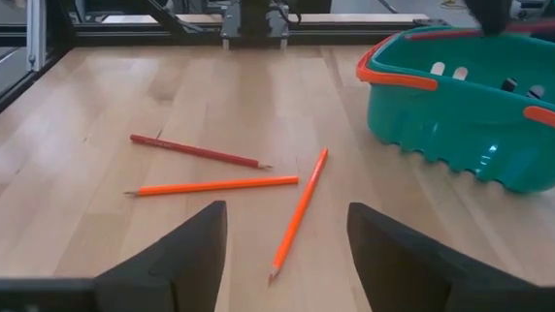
The gripper should point straight at the basket at 469,96. How far must it move in each in-plane direction, in centimeters? Roughly is fine. Just the number. Count right and up as positive.
[+17, +2]

sideways offset the red pencil at 195,151 vs gripper
Report lengths in centimeters. Roughly is fine. Just the number. Positive means right.
-8

Is the fingertip distance to the orange pencil at 297,219 shorter than 8 centimetres? True or false?
false

